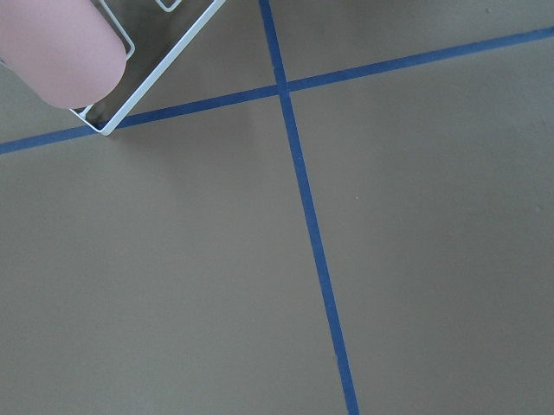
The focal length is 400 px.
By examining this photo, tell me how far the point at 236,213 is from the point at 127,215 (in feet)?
0.330

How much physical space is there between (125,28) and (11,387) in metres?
0.348

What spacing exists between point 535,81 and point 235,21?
0.940 feet

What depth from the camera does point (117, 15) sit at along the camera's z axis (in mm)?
376

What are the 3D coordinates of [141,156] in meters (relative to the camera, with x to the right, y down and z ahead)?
(-0.126, -0.050, 0.374)

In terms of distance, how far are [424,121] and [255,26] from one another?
0.594 feet

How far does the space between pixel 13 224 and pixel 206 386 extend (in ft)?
0.763

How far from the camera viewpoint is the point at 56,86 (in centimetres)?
28.6

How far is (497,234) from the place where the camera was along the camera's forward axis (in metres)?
0.367

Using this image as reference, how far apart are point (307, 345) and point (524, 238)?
220mm

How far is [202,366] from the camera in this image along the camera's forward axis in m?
0.364

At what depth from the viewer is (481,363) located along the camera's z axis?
36.2 cm

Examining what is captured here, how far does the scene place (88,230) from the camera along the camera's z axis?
37.1 centimetres

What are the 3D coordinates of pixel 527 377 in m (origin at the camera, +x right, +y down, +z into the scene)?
(0.226, 0.151, 0.361)

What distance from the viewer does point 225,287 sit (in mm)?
367

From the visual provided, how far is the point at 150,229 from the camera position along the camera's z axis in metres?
0.370

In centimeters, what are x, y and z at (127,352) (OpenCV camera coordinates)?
(-13.6, 13.0, 36.6)

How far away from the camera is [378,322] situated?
36.5 cm
